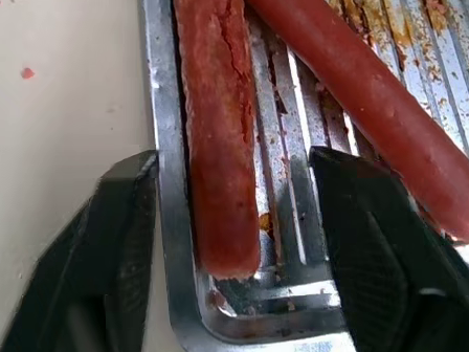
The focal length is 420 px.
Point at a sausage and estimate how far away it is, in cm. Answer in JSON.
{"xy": [438, 174], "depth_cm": 11.2}
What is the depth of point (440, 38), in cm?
14.2
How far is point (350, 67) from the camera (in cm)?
11.9
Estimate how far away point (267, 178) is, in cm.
12.5
